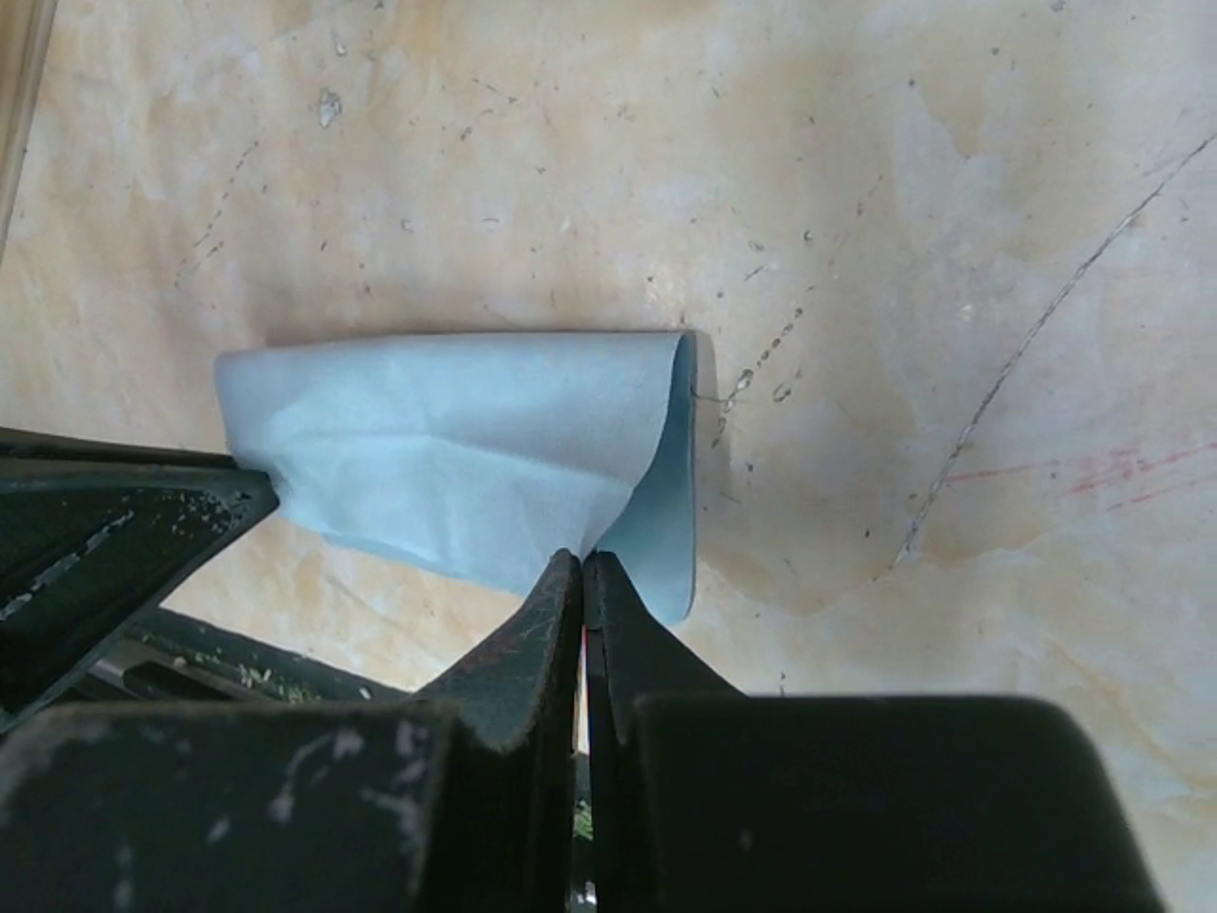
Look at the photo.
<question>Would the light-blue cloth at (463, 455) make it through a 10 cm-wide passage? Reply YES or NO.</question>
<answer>YES</answer>
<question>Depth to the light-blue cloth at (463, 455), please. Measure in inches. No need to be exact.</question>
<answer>7</answer>
